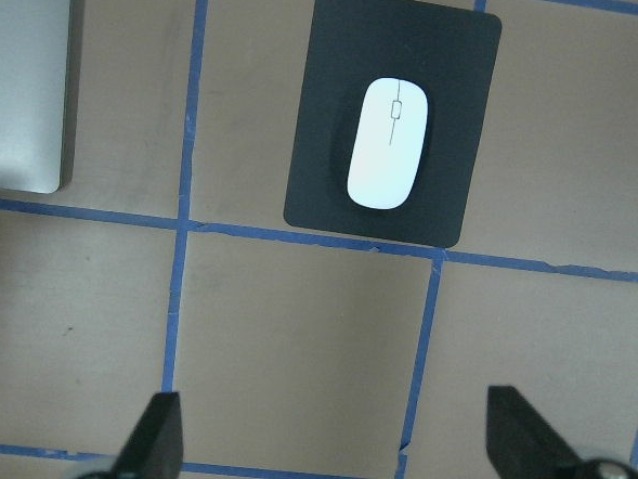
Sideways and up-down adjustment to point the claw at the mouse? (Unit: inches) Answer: Go 2.7 inches to the right and 3.6 inches up.
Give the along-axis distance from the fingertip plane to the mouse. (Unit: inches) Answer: 11.2 inches ahead.
